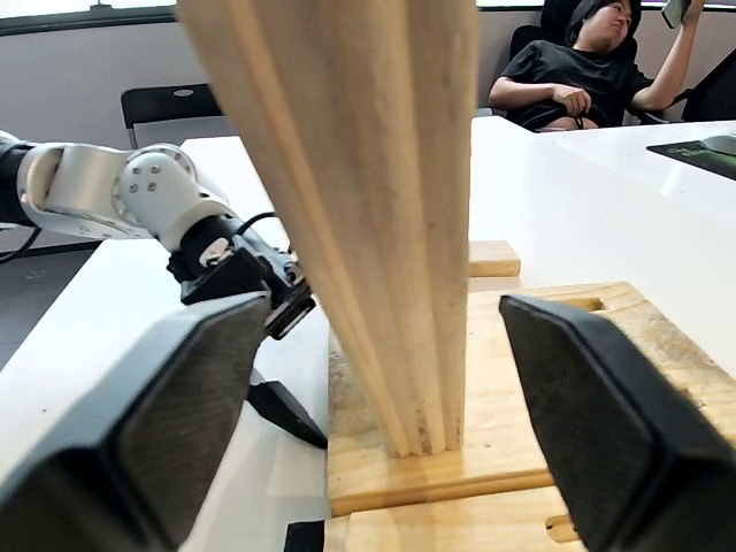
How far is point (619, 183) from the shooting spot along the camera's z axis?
462 millimetres

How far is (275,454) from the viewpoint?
197 millimetres

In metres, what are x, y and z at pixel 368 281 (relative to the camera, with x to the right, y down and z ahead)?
(-0.001, -0.003, 0.105)

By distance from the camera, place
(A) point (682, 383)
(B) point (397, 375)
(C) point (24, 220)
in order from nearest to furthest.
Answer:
1. (B) point (397, 375)
2. (A) point (682, 383)
3. (C) point (24, 220)

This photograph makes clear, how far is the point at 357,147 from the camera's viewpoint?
0.08 meters

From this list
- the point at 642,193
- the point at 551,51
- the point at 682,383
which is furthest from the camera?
the point at 551,51

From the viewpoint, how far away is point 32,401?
228 mm

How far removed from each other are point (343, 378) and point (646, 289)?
0.26 meters

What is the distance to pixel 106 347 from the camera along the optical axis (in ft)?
0.87

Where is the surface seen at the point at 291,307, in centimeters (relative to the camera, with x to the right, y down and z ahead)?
(-4.9, 0.9, 21.1)

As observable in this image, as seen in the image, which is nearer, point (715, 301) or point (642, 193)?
point (715, 301)

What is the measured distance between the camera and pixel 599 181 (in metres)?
0.47

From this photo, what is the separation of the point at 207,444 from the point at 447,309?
0.08 m

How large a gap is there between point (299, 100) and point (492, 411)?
179 millimetres

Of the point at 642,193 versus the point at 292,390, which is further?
the point at 642,193

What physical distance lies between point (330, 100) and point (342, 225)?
0.03 m

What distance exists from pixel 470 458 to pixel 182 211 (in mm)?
226

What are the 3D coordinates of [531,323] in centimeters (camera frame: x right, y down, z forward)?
(3.7, 0.7, 8.2)

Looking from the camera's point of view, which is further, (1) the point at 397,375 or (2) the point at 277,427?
(2) the point at 277,427

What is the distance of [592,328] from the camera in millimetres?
69

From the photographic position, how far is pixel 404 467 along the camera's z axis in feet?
0.57

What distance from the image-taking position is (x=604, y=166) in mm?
515

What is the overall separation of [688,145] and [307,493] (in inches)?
30.67
